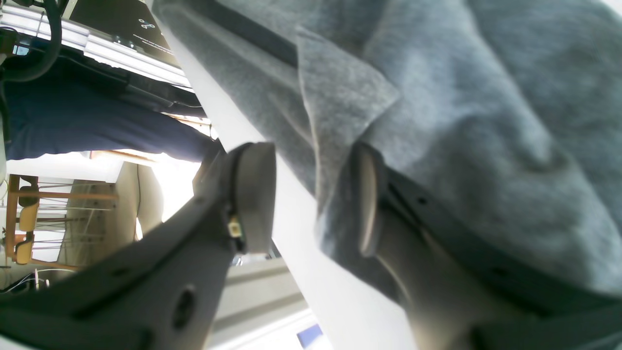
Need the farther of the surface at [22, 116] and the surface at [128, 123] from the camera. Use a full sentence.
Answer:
When the surface at [22, 116] and the surface at [128, 123] are compared by camera distance, the farther is the surface at [128, 123].
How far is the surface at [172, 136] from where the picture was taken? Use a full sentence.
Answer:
The surface at [172, 136] appears at a camera distance of 96.4 cm.
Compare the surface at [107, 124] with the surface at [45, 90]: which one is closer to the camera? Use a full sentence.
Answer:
Looking at the surface at [107, 124] and the surface at [45, 90], the camera sits closer to the surface at [45, 90].
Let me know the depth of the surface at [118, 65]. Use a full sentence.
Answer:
Along the camera's viewing axis, the surface at [118, 65] is 75.9 cm out.
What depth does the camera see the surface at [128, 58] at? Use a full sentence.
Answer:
The range from the camera to the surface at [128, 58] is 75.0 cm.
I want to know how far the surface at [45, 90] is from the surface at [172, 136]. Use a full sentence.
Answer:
From the surface at [45, 90] to the surface at [172, 136] it is 34.6 cm.
